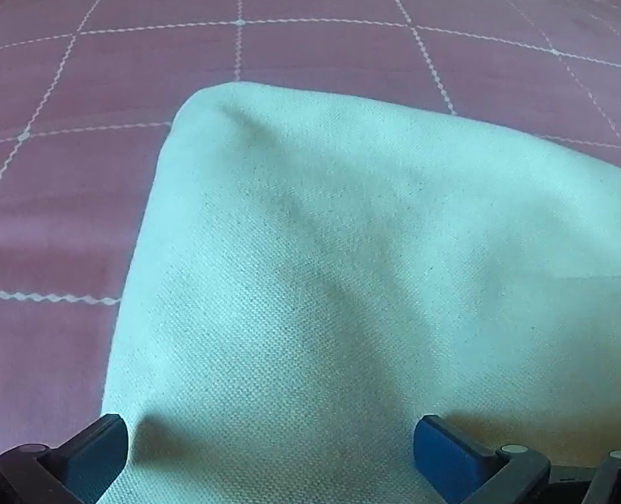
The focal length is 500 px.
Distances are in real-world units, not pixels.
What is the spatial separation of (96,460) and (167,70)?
298 millimetres

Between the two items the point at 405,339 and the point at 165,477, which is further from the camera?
the point at 405,339

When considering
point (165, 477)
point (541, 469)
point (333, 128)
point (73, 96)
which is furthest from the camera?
point (73, 96)

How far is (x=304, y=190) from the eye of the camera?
0.210 meters

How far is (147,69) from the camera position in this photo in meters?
0.334

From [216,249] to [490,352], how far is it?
0.361 ft

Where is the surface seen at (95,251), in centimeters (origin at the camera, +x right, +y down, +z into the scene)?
(-10.0, -0.2, 21.6)

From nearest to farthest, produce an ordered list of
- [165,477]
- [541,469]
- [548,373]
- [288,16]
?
[541,469], [165,477], [548,373], [288,16]

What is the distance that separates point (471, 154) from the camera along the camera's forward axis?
0.762 feet

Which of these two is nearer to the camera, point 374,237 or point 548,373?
point 548,373

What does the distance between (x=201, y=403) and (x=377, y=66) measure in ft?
0.926

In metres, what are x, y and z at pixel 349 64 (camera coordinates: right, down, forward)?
(0.030, -0.137, 0.343)

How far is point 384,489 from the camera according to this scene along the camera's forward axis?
5.37 inches

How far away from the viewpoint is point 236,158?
21.8 cm

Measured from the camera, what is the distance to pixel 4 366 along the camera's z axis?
0.170 meters

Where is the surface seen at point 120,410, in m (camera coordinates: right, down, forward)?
(-0.064, 0.053, 0.153)

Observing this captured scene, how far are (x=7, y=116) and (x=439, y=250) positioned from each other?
304 millimetres

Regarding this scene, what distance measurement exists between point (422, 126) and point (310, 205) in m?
0.080

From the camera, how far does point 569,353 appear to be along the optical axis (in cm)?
17.2

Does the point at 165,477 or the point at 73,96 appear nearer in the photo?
the point at 165,477

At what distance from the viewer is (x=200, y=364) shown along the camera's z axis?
156 millimetres

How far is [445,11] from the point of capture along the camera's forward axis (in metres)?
0.424

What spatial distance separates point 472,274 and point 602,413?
0.257 ft
